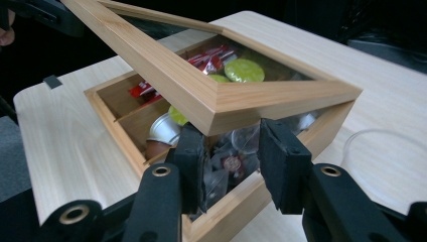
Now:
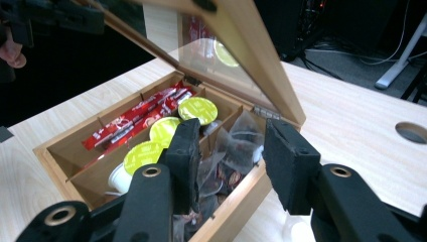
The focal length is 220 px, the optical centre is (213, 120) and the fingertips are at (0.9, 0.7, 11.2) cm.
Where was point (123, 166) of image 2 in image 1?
[166, 117]
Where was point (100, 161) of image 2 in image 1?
[144, 109]
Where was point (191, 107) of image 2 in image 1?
[238, 68]
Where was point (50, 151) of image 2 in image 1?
[99, 95]
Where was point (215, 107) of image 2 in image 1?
[261, 71]
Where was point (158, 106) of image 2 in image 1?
[204, 64]
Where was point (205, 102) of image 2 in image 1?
[253, 65]
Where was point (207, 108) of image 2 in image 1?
[254, 70]
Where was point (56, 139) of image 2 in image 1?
[105, 84]
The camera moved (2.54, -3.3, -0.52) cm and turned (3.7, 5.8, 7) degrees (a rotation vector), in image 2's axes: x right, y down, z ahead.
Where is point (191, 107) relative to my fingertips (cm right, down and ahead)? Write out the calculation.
Match in image 1: (238, 68)
Lens distortion: small
With the camera's turn undone = (238, 68) rotated by (-3.7, -5.8, -7) degrees = (210, 82)
Disparity in y = 82 - 107 = -25 px
Pixels from centre = 82 - 120 = -38 px
Depth = (focal length * move down - pixels from centre * move ahead) / disparity = (220 * (-3.3) - (-38) * (-0.52)) / (-25) = (-726 - 19.76) / (-25) = -745.76 / (-25) = 29.8 cm
Right of the camera = (x - centre x) * depth / focal length = (191 - 213) * 29.8 / 220 = -3.0 cm
Down from the camera = (y - centre y) * depth / focal length = (107 - 120) * 29.8 / 220 = -1.8 cm
From the fingertips = (right, down, depth) - fingertips = (-3.0, -1.8, 29.8) - (0.9, 0.7, 11.2) = (-3.9, -2.5, 18.6) cm
Between the fingers? no
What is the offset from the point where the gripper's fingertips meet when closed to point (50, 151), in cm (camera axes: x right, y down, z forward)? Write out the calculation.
Match in image 1: (99, 95)
Lens distortion: small
With the camera's turn undone = (99, 95) rotated by (-3.7, -5.8, -7) degrees = (68, 124)
Disparity in y = 124 - 151 = -27 px
Pixels from centre = 124 - 120 = 4 px
Depth = (focal length * move down - pixels from centre * move ahead) / disparity = (220 * (-3.3) - 4 * (-0.52)) / (-27) = (-726 - (-2.08)) / (-27) = -723.92 / (-27) = 26.8 cm
Right of the camera = (x - centre x) * depth / focal length = (50 - 213) * 26.8 / 220 = -19.9 cm
Down from the camera = (y - centre y) * depth / focal length = (151 - 120) * 26.8 / 220 = 3.8 cm
From the fingertips = (right, down, depth) - fingertips = (-19.9, 3.8, 26.8) - (0.9, 0.7, 11.2) = (-20.8, 3.1, 15.6) cm
Between the fingers? no
